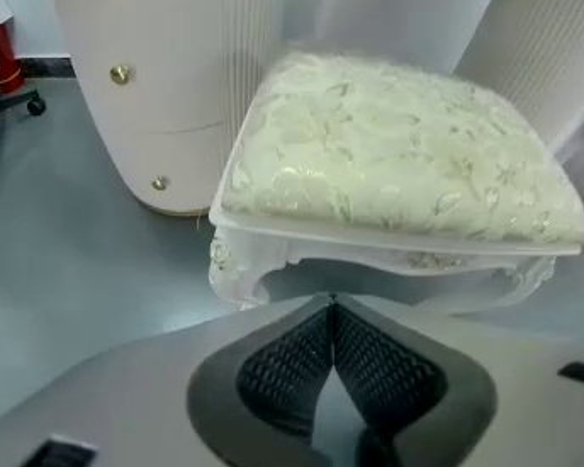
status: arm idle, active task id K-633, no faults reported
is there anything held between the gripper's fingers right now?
no, the gripper isn't holding anything.
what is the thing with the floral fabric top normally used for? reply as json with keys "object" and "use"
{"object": "padded stool", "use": "sitting on"}
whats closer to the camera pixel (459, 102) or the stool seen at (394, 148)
The stool seen at (394, 148)
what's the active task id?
the active task id is K-633.
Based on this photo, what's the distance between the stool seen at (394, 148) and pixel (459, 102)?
12.4 cm
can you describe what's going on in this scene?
a gripper with dark, textured fingers is pointed at a white stool with a cream floral cushion. behind it on the left is a pale, rounded cabinet with gold knobs, and the floor is a smooth grey-blue. part of something red and a black caster wheel show at the far left edge.
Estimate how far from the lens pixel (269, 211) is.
15.8 cm
